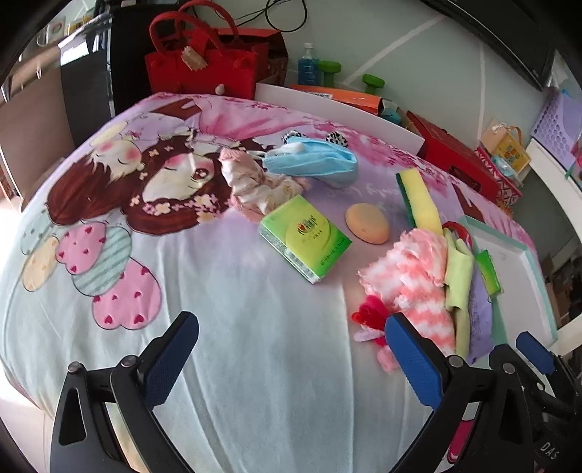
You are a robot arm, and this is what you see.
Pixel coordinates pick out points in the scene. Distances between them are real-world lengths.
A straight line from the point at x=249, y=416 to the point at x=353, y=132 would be 0.46 m long.
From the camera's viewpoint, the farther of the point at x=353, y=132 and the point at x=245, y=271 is the point at x=353, y=132.
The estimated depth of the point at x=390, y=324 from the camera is 0.10 m.
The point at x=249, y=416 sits 0.11 m from the camera.
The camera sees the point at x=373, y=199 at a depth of 0.26 m.
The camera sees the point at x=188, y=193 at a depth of 0.21 m.
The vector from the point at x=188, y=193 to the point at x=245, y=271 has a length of 0.11 m.
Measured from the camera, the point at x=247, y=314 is 0.15 m away.
